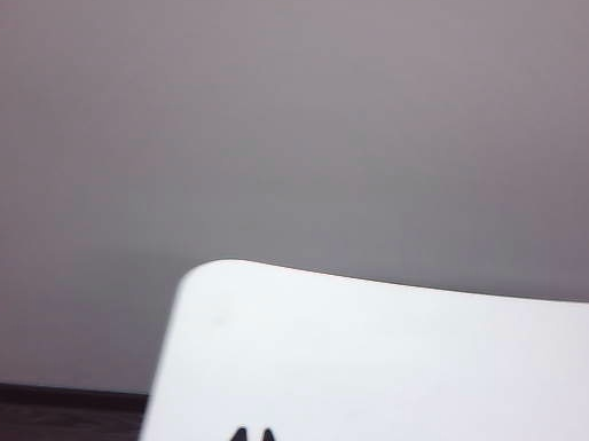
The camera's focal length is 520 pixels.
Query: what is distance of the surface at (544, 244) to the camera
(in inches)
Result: 34.6 inches
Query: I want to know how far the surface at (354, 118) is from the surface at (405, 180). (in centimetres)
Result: 13.2 centimetres
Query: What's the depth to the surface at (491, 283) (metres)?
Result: 0.926 metres
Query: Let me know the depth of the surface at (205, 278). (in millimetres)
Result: 471 millimetres
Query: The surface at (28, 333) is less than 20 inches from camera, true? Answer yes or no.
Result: No
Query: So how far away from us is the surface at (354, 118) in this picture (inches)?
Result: 29.9 inches
